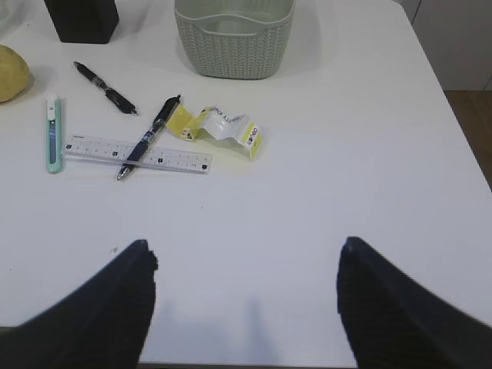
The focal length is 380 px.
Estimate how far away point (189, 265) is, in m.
0.36
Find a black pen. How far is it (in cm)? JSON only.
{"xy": [125, 107], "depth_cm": 47.9}
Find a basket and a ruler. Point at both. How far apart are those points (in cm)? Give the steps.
Basket: at (233, 38), depth ≈ 46.4 cm
Ruler: at (96, 149), depth ≈ 42.2 cm
Gap in the image plane ≈ 20.4 cm
Depth gap = 46.4 − 42.2 = 4.2 cm
Distance = √(gap in the image plane² + depth gap²) = √(20.4² + 4.2²) = 20.8 cm
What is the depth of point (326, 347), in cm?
31.3
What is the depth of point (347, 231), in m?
0.38
